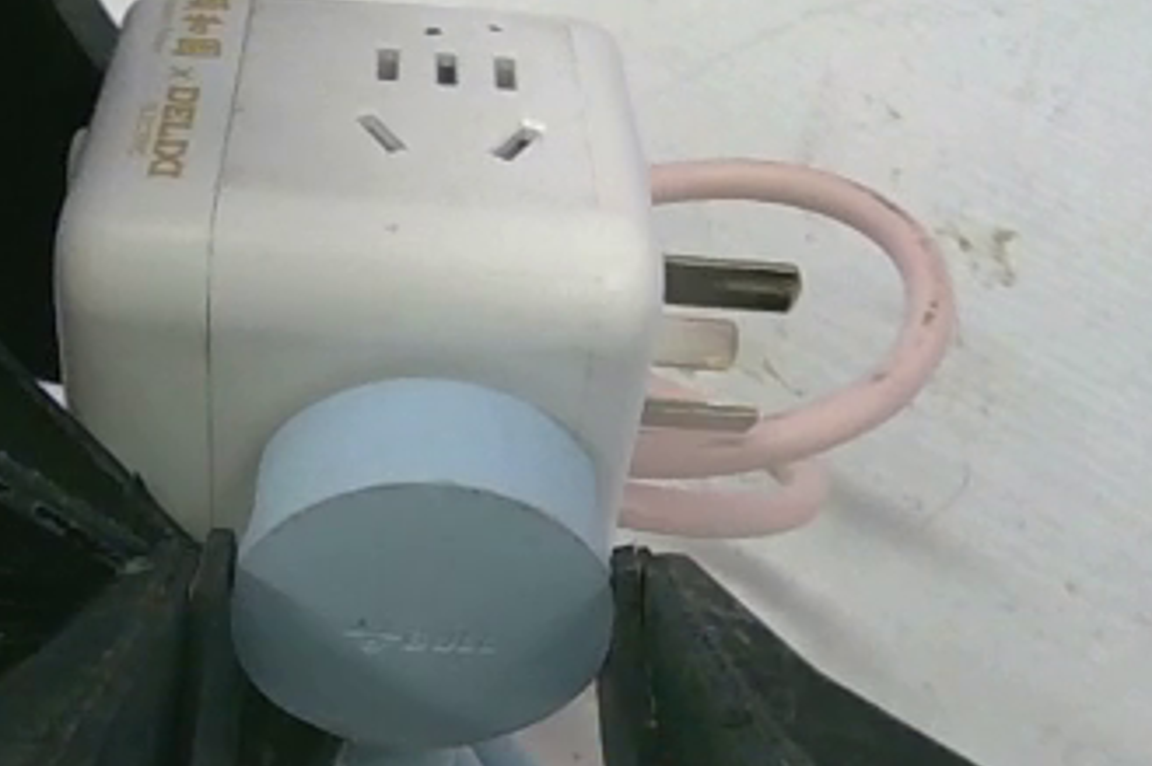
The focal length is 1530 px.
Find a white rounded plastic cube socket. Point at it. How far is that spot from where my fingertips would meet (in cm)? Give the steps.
Where the fingertips would meet: pixel (413, 573), depth ≈ 14.9 cm
White rounded plastic cube socket: pixel (358, 211), depth ≈ 14.2 cm
Ahead = object depth - fingertip depth = 14.2 - 14.9 = -0.7 cm
Right of the fingertips ≈ -0.5 cm
Down from the fingertips ≈ -3.5 cm
Total distance = √(ahead² + right² + down²) = √((-0.7)² + (-0.5)² + (-3.5)²) = 3.6 cm
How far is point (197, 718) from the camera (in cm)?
13.4
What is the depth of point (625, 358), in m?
0.144
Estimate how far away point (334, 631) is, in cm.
13.8
